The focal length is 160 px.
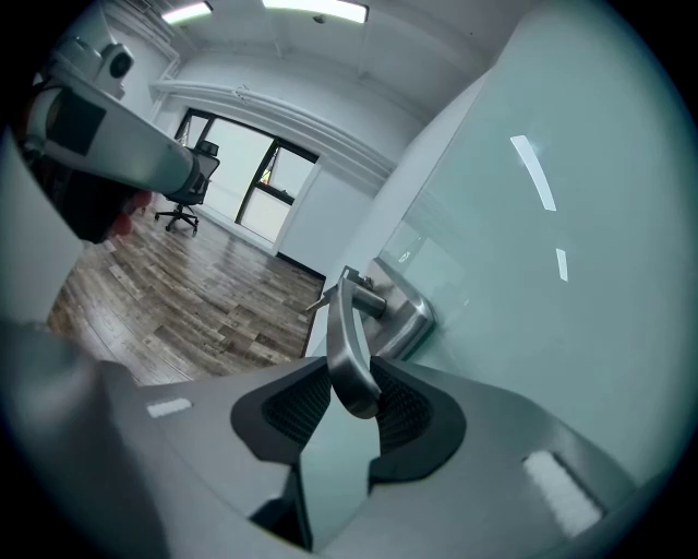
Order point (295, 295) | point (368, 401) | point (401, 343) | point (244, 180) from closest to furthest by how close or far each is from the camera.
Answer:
point (368, 401) → point (401, 343) → point (295, 295) → point (244, 180)

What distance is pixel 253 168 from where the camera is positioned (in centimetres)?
245.6

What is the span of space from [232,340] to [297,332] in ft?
1.937

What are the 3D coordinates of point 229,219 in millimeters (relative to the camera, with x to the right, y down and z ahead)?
(-2330, -1082, 2653)

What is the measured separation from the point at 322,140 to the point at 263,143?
124.5 cm

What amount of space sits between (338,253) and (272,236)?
132.8cm

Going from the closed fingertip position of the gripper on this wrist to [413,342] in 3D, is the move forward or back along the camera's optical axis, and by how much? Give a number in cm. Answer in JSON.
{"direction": "forward", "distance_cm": 2.6}

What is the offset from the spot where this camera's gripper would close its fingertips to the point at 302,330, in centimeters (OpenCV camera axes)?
(-47.6, 48.0, 145.1)

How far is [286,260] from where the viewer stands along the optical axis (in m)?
2.727

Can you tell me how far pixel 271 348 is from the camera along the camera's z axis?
1.169 meters

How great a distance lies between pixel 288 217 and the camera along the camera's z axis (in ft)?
8.216

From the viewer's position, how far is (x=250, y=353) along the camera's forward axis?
1.026 metres

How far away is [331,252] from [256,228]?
5.062ft

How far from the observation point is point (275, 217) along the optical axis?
2755 mm

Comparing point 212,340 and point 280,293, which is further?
point 280,293

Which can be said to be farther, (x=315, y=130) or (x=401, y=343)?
(x=315, y=130)

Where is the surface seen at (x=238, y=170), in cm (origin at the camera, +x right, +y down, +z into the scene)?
(-213.4, -199.4, 244.4)

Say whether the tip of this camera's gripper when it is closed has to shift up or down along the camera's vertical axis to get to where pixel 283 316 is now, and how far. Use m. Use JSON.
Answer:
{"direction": "down", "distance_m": 0.346}

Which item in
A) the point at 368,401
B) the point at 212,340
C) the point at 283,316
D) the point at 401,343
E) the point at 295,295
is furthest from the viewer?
the point at 295,295

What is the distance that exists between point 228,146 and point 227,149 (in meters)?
0.048

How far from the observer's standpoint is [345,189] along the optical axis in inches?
93.97

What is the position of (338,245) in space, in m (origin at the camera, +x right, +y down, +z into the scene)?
(-0.208, -0.512, 2.653)

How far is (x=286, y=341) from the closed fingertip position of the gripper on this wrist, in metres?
1.432

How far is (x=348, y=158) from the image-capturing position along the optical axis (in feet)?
7.092

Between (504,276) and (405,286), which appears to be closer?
(504,276)

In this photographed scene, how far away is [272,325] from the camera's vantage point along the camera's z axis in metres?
1.377

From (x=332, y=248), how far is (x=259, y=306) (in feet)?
4.992
